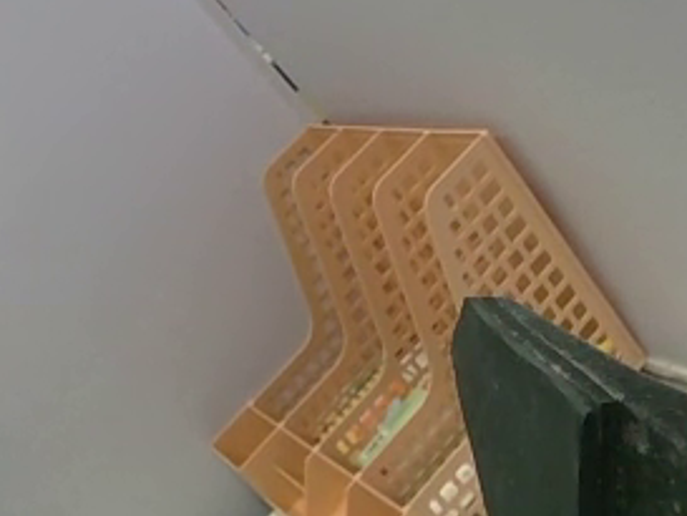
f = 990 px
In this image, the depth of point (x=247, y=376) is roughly 1109 millimeters.
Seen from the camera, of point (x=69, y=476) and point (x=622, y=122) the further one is point (x=69, y=476).
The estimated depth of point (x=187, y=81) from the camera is 1032 millimeters.
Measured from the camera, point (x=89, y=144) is 991 millimeters away.
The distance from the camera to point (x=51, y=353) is 1002 millimeters.
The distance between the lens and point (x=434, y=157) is 867 millimeters.
